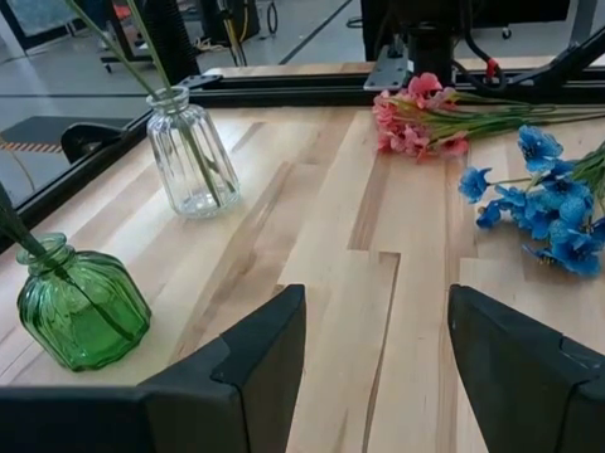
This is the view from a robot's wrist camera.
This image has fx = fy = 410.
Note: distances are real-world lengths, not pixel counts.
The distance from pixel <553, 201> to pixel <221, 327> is 10 inches.
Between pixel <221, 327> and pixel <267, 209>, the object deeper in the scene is pixel <267, 209>.
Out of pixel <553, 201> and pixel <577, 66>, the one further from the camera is pixel <577, 66>.
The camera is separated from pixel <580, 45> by 17 inches.
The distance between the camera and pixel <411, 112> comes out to 16 inches.
